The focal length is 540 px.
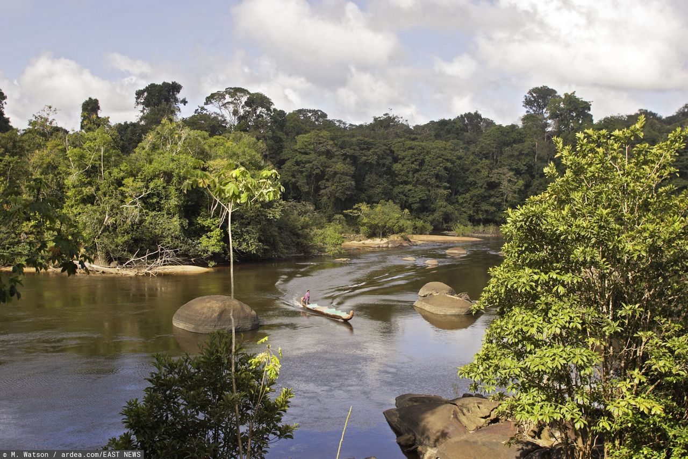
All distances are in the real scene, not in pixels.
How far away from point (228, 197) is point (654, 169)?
22.8ft

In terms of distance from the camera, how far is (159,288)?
2920cm

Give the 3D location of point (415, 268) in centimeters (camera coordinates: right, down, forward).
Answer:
(520, 284, 3891)

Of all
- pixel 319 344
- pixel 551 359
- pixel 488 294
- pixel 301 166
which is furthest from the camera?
pixel 301 166

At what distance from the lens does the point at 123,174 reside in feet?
115

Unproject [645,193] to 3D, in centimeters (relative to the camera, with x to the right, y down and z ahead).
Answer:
(496, -59, 884)

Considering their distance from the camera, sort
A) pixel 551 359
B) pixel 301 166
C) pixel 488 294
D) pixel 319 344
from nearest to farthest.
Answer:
1. pixel 551 359
2. pixel 488 294
3. pixel 319 344
4. pixel 301 166

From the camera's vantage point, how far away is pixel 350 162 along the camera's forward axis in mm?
68312

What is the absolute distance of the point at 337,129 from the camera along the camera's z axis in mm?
74688

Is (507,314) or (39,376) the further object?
(39,376)

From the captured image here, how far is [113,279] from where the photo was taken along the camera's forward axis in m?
31.8

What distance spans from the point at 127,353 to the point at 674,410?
15629mm

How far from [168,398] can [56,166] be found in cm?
3423

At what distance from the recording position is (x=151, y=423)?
735cm

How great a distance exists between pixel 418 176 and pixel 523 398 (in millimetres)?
64238

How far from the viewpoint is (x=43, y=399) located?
45.7 ft

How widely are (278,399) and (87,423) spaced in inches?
276

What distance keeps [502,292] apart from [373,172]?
62.3 metres

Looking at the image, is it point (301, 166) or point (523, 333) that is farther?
point (301, 166)

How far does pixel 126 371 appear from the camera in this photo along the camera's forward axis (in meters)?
16.1

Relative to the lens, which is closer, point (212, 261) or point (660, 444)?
point (660, 444)

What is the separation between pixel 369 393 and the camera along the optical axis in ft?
49.3

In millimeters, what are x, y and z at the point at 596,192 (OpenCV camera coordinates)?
(4227, -621, 8992)
